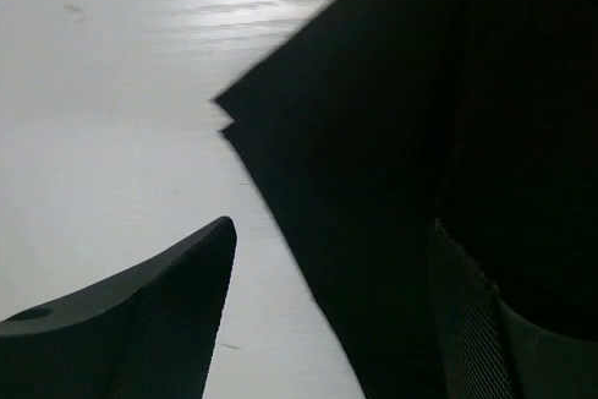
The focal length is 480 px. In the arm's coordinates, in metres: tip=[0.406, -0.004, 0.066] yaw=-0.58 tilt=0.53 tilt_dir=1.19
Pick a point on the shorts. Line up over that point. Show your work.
Shorts: pixel (445, 119)
Going straight down, the gripper lands at: (347, 172)
Gap right in the image ≈ 0.037 m
Gap up in the image ≈ 0.023 m
Image right, in the arm's axes = (cos(yaw), sin(yaw)) = (cos(-0.58), sin(-0.58)) = (0.836, -0.548)
Image up, in the arm's axes = (-sin(yaw), cos(yaw)) = (0.548, 0.836)
Move = gap right × image right + gap up × image up = 0.037 × (0.836, -0.548) + 0.023 × (0.548, 0.836) = (0.044, -0.001) m
New position = tip + move = (0.406, -0.004) + (0.044, -0.001) = (0.450, -0.005) m
Distance to move = √(0.044² + (-0.001)²) = 0.044 m
Lined up before moving (within 0.02 m)? 0.044 ≥ 0.02, so no
